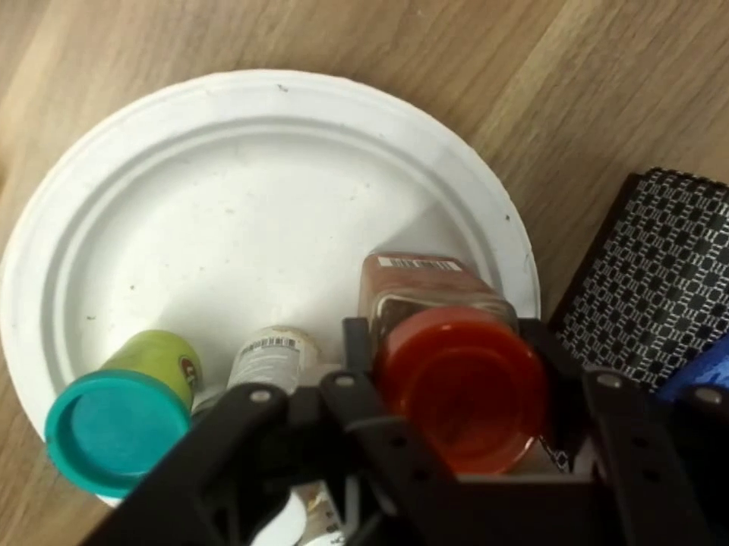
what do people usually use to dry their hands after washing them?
a towel
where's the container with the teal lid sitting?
it's on the white plate, near its edge.
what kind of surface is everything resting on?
it's all on a brown wood-grain surface.
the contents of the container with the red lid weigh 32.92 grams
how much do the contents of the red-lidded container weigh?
they weigh 32.92 grams.
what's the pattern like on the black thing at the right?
small pale geometric shapes in a repeating grid
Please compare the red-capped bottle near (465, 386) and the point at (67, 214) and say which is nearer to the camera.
the red-capped bottle near (465, 386)
